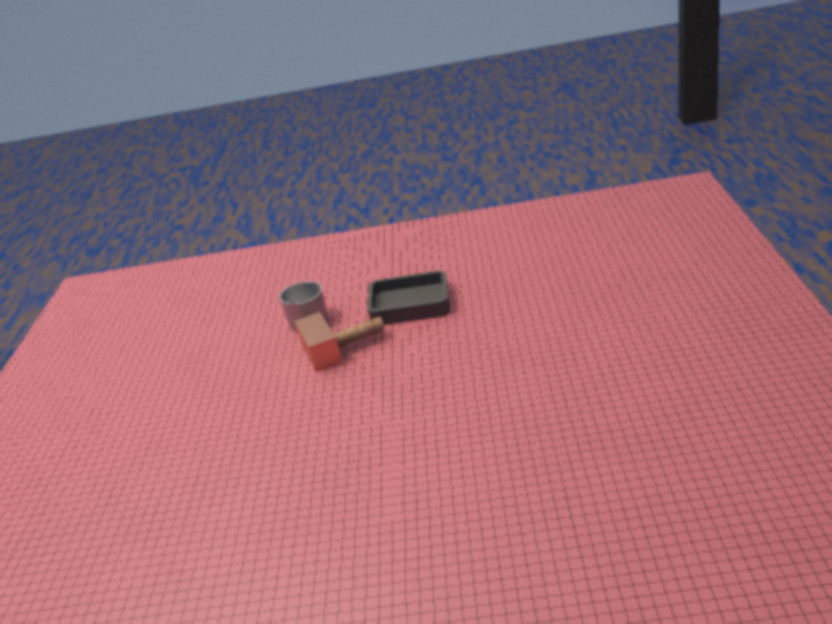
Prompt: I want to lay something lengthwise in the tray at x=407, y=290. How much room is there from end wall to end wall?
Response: 4 inches

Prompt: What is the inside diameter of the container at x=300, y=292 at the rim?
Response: 2 inches

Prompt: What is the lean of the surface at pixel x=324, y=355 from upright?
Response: 0°

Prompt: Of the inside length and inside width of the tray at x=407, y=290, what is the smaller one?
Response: 3 inches

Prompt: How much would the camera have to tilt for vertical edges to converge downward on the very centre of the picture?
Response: 58°

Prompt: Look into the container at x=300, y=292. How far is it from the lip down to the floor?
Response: 2 inches

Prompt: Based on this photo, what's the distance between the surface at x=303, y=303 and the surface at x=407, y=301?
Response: 5 inches

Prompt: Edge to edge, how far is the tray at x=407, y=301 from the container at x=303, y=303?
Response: 2 inches

